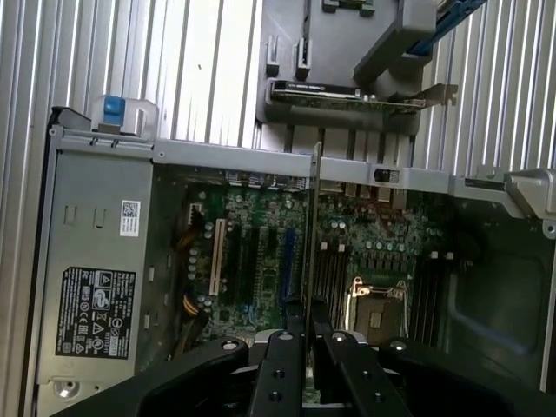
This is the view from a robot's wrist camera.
distance camera to point (467, 153):
17.6 in.
point (420, 78) depth (from camera):
16.8 in.
true distance point (31, 217) to point (420, 78):
19.5 in.
point (344, 352) camera range:
4.0 in.
farther from lens, point (134, 195) or point (31, 217):
Point (31, 217).
